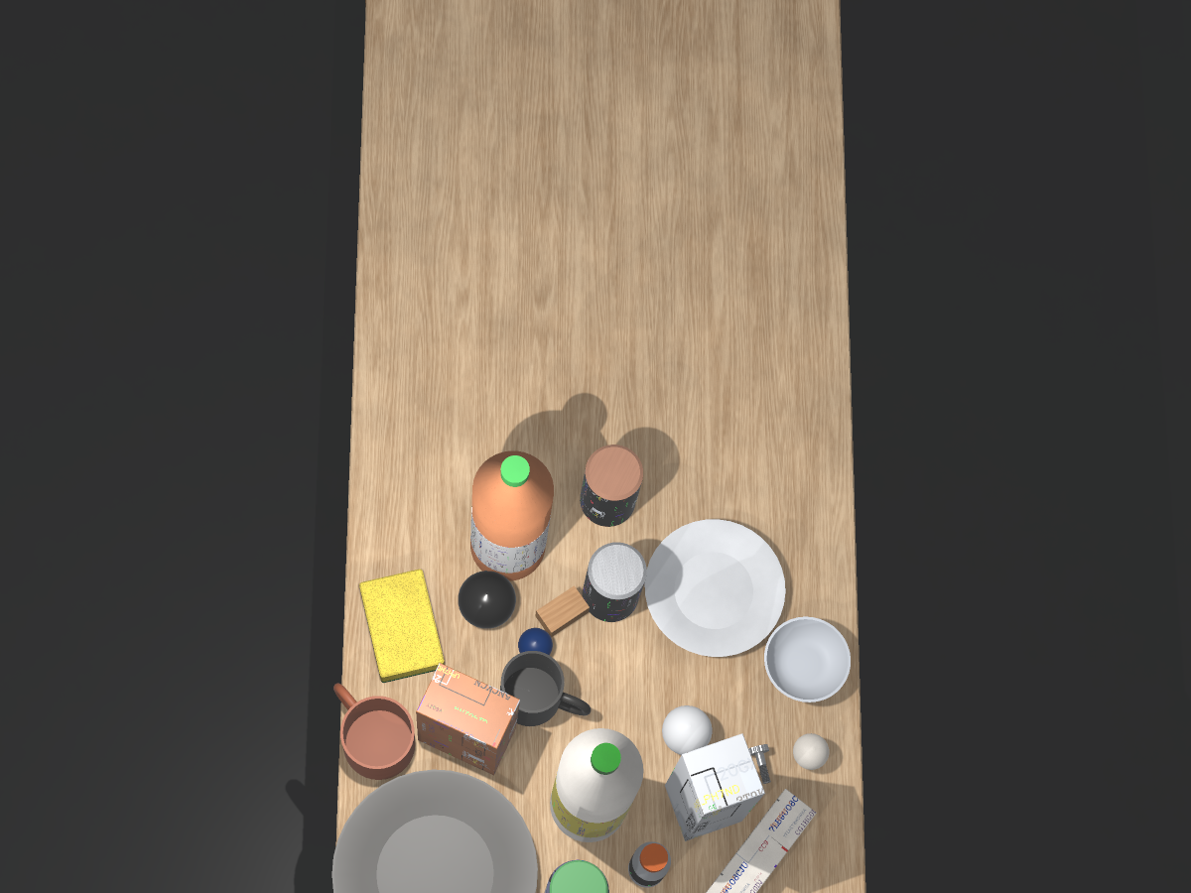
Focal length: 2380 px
Question: Check whether the distance from the camera to pixel [445, 745] is below 6 m. Reply YES or NO.
Answer: YES

Question: Could you tell me how far apart the block seen at [562, 611] and the bolt seen at [761, 761] really are? Measure in m.
Answer: around 0.28 m

Question: Taking depth into account, what's the distance between pixel [491, 771] and the can seen at [614, 581]? Measure in m.
Answer: around 0.26 m

